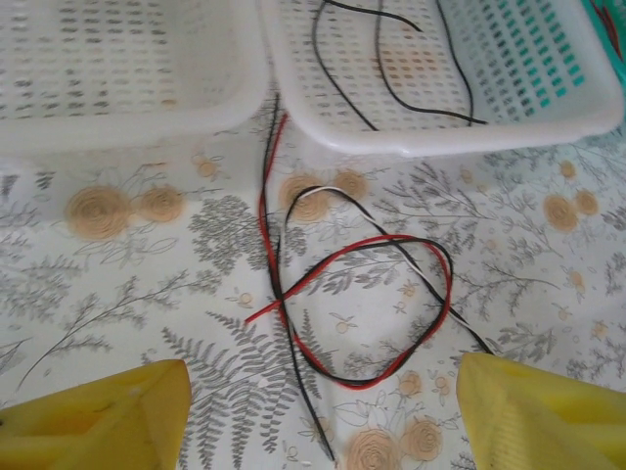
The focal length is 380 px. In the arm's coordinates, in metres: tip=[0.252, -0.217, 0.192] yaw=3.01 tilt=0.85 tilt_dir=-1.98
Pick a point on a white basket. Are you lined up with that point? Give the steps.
White basket: at (544, 83)
Spot straight below the gripper: (245, 378)
Offset right in the image ≈ 0.233 m
Offset up in the image ≈ 0.233 m
Image right, in the arm's axes = (cos(yaw), sin(yaw)) = (cos(3.01), sin(3.01)) = (-0.991, 0.131)
Image up, in the arm's axes = (-sin(yaw), cos(yaw)) = (-0.131, -0.991)
Move = offset right * image right + offset up * image up = 0.233 * (-0.991, 0.131) + 0.233 * (-0.131, -0.991) = (-0.261, -0.200) m
New position = tip + move = (0.252, -0.217) + (-0.261, -0.200) = (-0.009, -0.417) m
Distance to move = sqrt((-0.261)^2 + (-0.200)^2) = 0.329 m
Lined up (within 0.02 m)? 0.329 >= 0.02, so no
